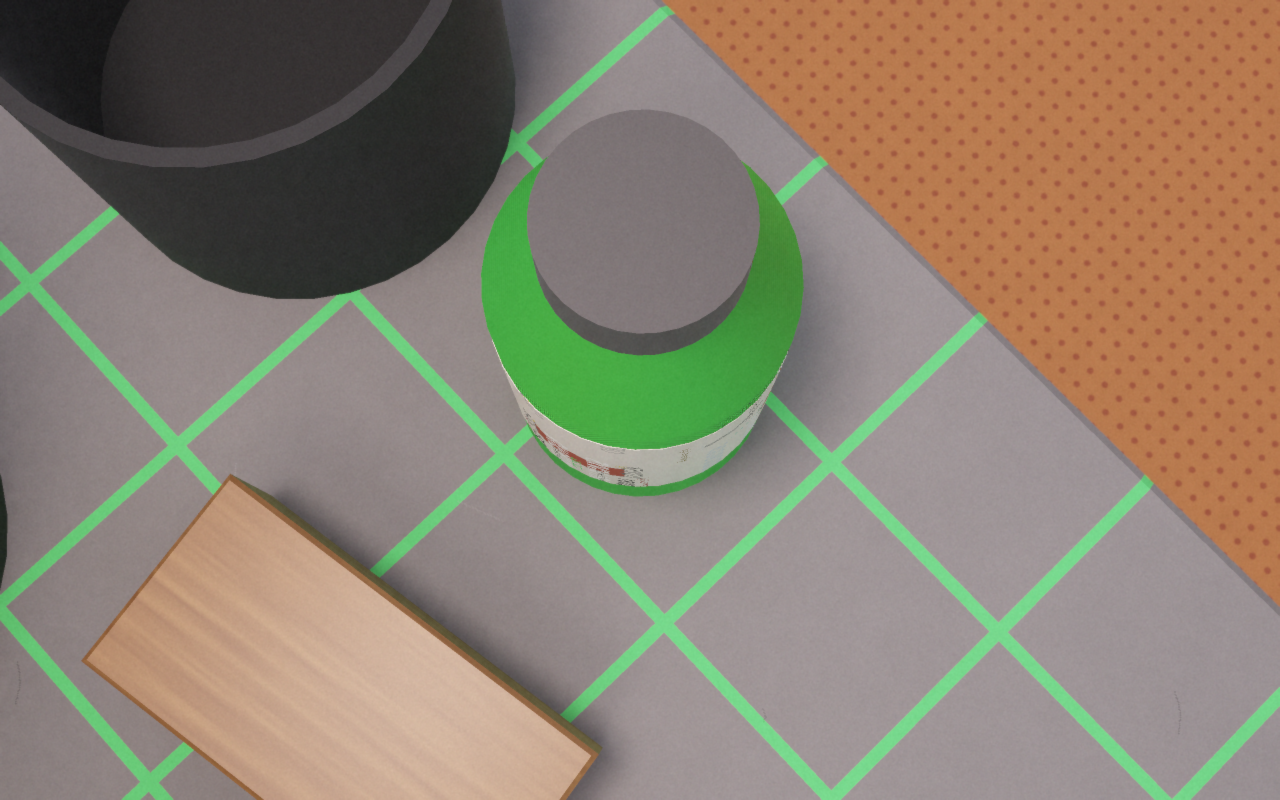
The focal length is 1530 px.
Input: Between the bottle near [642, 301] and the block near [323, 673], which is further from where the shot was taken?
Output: block
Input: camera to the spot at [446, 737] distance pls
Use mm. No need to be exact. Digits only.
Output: 248
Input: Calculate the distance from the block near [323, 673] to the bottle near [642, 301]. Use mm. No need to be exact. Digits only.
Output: 95
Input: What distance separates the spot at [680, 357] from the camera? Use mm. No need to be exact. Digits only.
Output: 209
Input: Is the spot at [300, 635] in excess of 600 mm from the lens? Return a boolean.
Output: false
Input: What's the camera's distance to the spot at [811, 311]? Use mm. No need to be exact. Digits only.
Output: 294
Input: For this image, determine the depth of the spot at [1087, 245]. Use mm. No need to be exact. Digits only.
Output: 1161
